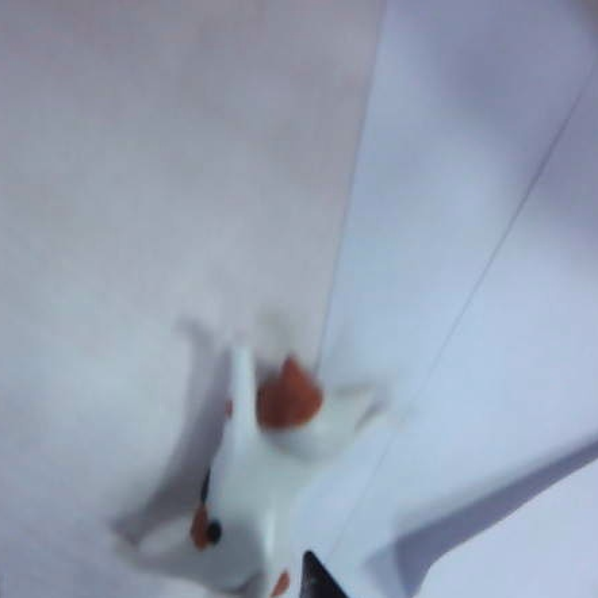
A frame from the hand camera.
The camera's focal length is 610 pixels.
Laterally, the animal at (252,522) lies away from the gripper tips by 1.6 centimeters right.
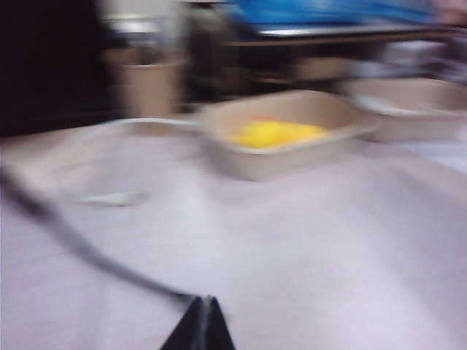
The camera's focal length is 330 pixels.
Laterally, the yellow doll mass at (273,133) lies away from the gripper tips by 4.4 centimeters right.
